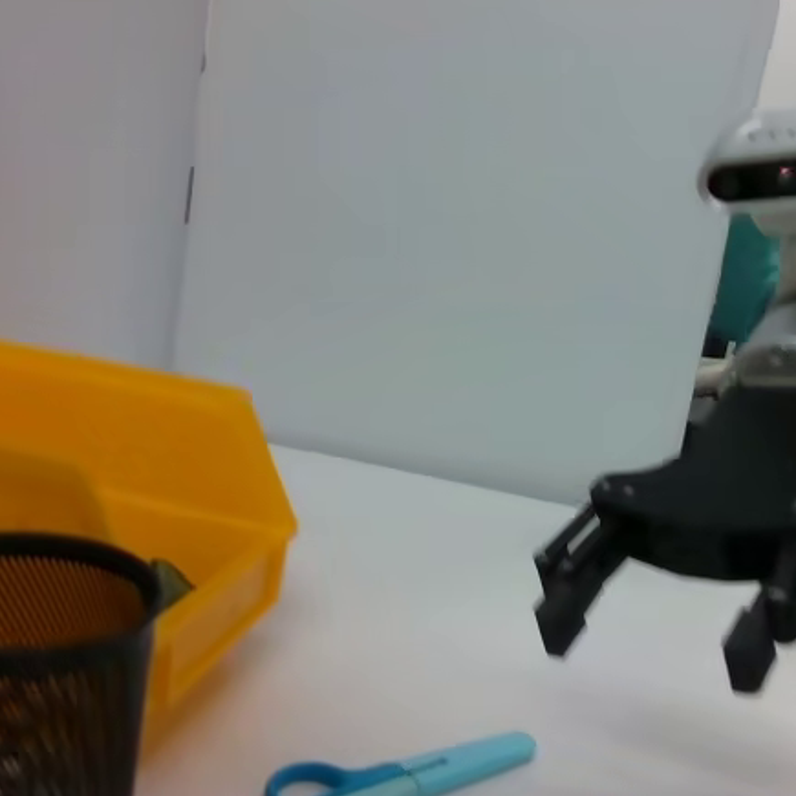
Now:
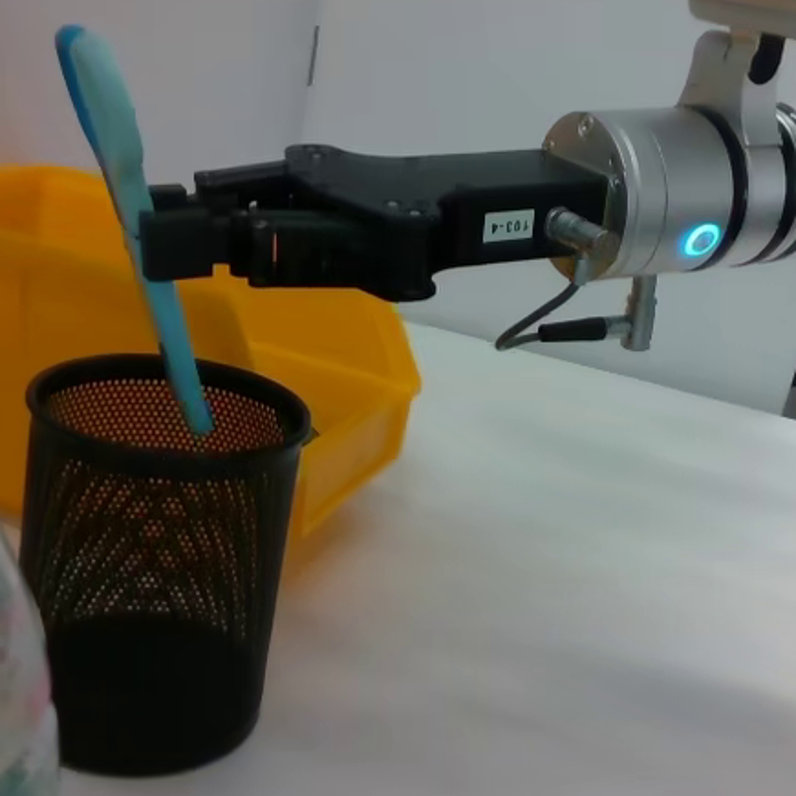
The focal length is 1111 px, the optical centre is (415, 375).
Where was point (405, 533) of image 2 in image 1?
[285, 682]
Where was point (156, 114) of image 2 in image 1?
[21, 261]
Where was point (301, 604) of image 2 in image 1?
[173, 774]
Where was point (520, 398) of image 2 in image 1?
[405, 521]
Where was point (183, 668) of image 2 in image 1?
out of view
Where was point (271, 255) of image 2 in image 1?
moved
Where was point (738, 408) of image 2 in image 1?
hidden
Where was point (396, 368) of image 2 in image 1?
[269, 512]
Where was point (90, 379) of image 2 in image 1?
out of view
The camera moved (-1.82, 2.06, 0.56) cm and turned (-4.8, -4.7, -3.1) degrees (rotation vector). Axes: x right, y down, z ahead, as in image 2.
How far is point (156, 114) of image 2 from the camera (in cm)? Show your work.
In image 1: (21, 261)
Lens distortion: small
Corrected for the turn = (21, 261) rotated by (4.8, 4.7, 3.1) degrees = (126, 151)
Disparity in y = 151 - 114 = 37 px
Pixels from centre = 151 - 375 = -224 px
Depth = (focal length × move down - pixels from centre × move ahead) / disparity = (1111 × 2.06 - (-224) × 0.56) / 37 = (2288.66 - (-125.44)) / 37 = 2414.1 / 37 = 65.2 cm
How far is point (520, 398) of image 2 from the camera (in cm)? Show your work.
In image 1: (405, 521)
Lens distortion: small
Corrected for the turn = (405, 521) rotated by (4.8, 4.7, 3.1) degrees = (491, 429)
Disparity in y = 429 - 398 = 31 px
Pixels from centre = 429 - 375 = 54 px
Depth = (focal length × move down - pixels from centre × move ahead) / disparity = (1111 × 2.06 - 54 × 0.56) / 31 = (2288.66 - 30.24) / 31 = 2258.42 / 31 = 72.9 cm
